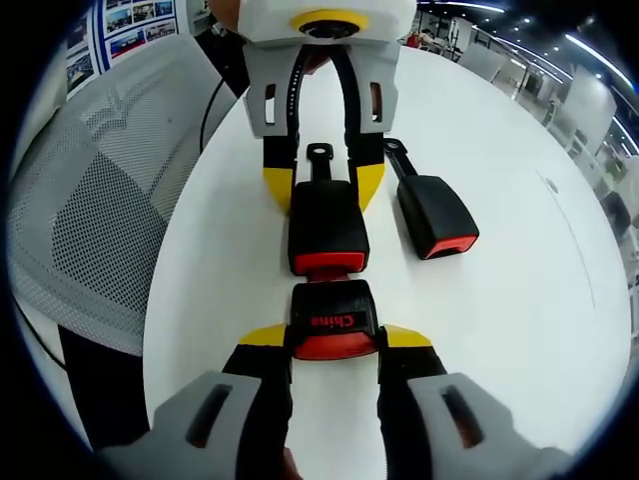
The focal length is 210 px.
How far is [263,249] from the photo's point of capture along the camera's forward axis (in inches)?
6.21

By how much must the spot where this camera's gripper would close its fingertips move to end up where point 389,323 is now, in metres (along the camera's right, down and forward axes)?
(0.039, -0.005, 0.005)

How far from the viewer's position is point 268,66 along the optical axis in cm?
8.7

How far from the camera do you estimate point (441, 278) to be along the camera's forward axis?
14.8 centimetres

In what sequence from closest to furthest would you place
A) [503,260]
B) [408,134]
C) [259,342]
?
1. [259,342]
2. [503,260]
3. [408,134]

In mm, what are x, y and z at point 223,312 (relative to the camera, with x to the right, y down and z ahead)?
(-72, 51, 130)

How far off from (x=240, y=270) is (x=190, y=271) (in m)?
0.046

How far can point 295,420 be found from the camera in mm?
94

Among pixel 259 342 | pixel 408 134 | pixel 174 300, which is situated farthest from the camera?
pixel 408 134

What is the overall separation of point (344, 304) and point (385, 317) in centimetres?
4.1

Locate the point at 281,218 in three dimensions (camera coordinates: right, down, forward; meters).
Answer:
(-0.037, -0.018, 0.174)

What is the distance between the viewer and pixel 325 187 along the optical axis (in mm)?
153

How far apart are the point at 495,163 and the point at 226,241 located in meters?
0.382

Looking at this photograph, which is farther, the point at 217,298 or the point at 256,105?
the point at 217,298

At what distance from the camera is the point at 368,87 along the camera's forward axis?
0.332 feet

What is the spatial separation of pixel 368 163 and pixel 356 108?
0.127ft

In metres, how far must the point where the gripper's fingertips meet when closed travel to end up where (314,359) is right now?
0.027

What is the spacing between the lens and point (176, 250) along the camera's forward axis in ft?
0.506

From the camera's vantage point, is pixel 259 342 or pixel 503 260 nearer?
pixel 259 342

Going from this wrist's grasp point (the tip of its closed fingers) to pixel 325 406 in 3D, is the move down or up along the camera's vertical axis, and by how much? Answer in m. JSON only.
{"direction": "down", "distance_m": 0.041}

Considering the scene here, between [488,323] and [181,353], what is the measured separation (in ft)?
0.782

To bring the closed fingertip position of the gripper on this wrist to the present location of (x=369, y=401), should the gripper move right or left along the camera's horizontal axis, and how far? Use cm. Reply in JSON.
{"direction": "right", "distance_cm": 2.4}

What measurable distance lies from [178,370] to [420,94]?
0.553 metres

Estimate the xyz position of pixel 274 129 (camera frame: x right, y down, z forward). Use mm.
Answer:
(-31, -66, 112)

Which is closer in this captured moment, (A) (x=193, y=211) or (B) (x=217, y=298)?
(B) (x=217, y=298)

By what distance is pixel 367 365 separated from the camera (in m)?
0.116

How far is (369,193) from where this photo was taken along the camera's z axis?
151 mm
